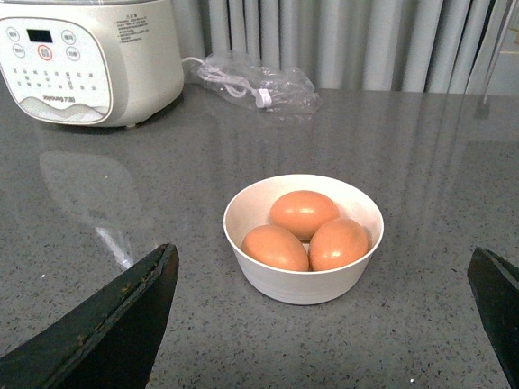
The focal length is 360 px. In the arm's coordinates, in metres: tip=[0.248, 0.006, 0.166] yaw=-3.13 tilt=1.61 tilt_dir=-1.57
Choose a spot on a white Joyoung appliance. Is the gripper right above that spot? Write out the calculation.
White Joyoung appliance: pixel (91, 56)
Going straight down, the gripper lands: below the picture
Error right in the picture ≈ -0.247 m
Error up in the picture ≈ 0.371 m
Picture right, in the arm's axes = (cos(yaw), sin(yaw)) = (cos(-3.13), sin(-3.13)) = (-1.000, -0.012)
Picture up, in the arm's axes = (-sin(yaw), cos(yaw)) = (0.012, -1.000)
Move = error right * picture right + error up * picture up = -0.247 * (-1.000, -0.012) + 0.371 * (0.012, -1.000) = (0.251, -0.368) m
Goal = tip + move = (0.248, 0.006) + (0.251, -0.368) = (0.499, -0.362) m
Length of the move = sqrt(0.251^2 + (-0.368)^2) = 0.445 m
Lined up (within 0.02 m)? 0.445 >= 0.02, so no
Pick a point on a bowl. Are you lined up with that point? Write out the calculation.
Bowl: pixel (247, 209)
Going straight down, the gripper lands: below the picture
Error right in the picture ≈ -0.044 m
Error up in the picture ≈ 0.169 m
Picture right, in the arm's axes = (cos(yaw), sin(yaw)) = (cos(-3.13), sin(-3.13)) = (-1.000, -0.012)
Picture up, in the arm's axes = (-sin(yaw), cos(yaw)) = (0.012, -1.000)
Move = error right * picture right + error up * picture up = -0.044 * (-1.000, -0.012) + 0.169 * (0.012, -1.000) = (0.046, -0.168) m
Goal = tip + move = (0.248, 0.006) + (0.046, -0.168) = (0.294, -0.162) m
Length of the move = sqrt(0.046^2 + (-0.168)^2) = 0.174 m
Lined up (within 0.02 m)? 0.174 >= 0.02, so no
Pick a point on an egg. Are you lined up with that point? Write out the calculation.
Egg: pixel (339, 242)
Going straight down, the gripper lands: below the picture
Error right in the picture ≈ 0.024 m
Error up in the picture ≈ 0.119 m
Picture right, in the arm's axes = (cos(yaw), sin(yaw)) = (cos(-3.13), sin(-3.13)) = (-1.000, -0.012)
Picture up, in the arm's axes = (-sin(yaw), cos(yaw)) = (0.012, -1.000)
Move = error right * picture right + error up * picture up = 0.024 * (-1.000, -0.012) + 0.119 * (0.012, -1.000) = (-0.023, -0.119) m
Goal = tip + move = (0.248, 0.006) + (-0.023, -0.119) = (0.225, -0.113) m
Length of the move = sqrt((-0.023)^2 + (-0.119)^2) = 0.121 m
Lined up (within 0.02 m)? 0.121 >= 0.02, so no
